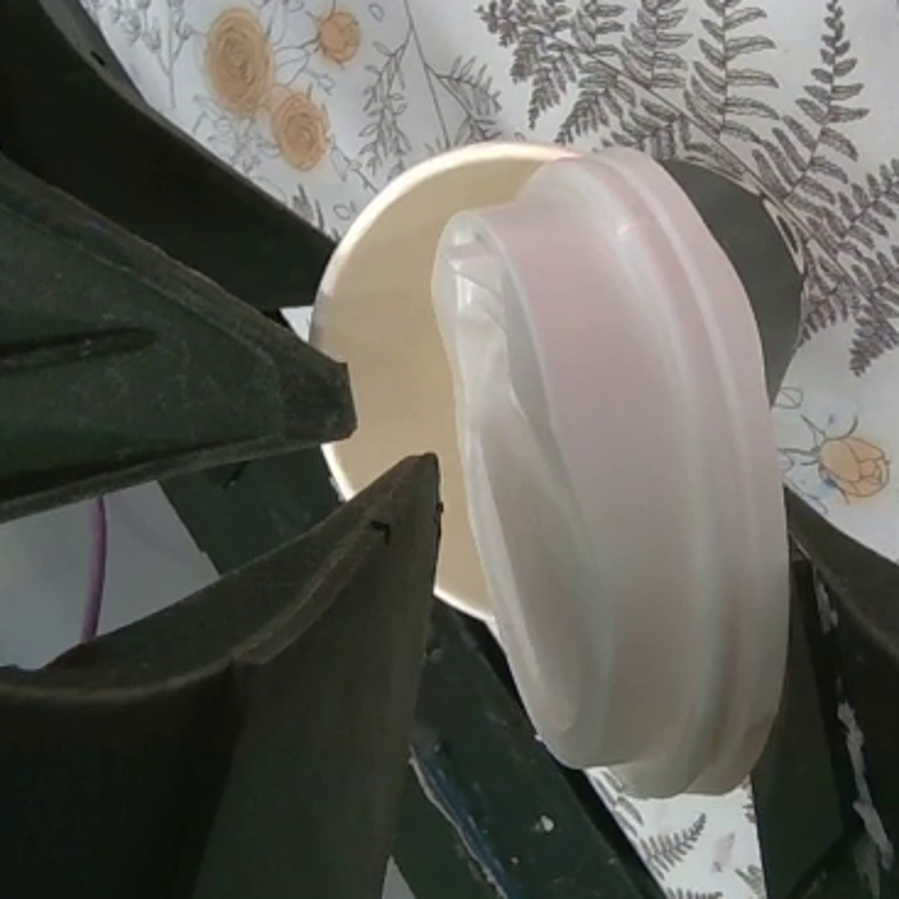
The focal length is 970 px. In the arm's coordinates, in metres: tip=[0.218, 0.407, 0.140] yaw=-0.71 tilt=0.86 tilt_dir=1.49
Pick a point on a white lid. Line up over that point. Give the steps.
White lid: at (598, 329)
Going straight down, the gripper lands at: (853, 346)
Offset right in the image ≈ 0.025 m, ignoring height (the point only appears left of the landing spot because of the viewpoint)
Offset up in the image ≈ 0.031 m
Image right, in the arm's axes = (cos(yaw), sin(yaw)) = (cos(-0.71), sin(-0.71)) = (0.758, -0.652)
Image up, in the arm's axes = (-sin(yaw), cos(yaw)) = (0.652, 0.758)
Move = offset right × image right + offset up × image up = 0.025 × (0.758, -0.652) + 0.031 × (0.652, 0.758) = (0.039, 0.007) m
Goal = tip + move = (0.218, 0.407) + (0.039, 0.007) = (0.257, 0.414) m
Length of the move = √(0.039² + 0.007²) = 0.040 m
Already lined up (within 0.02 m)? 0.040 ≥ 0.02, so no
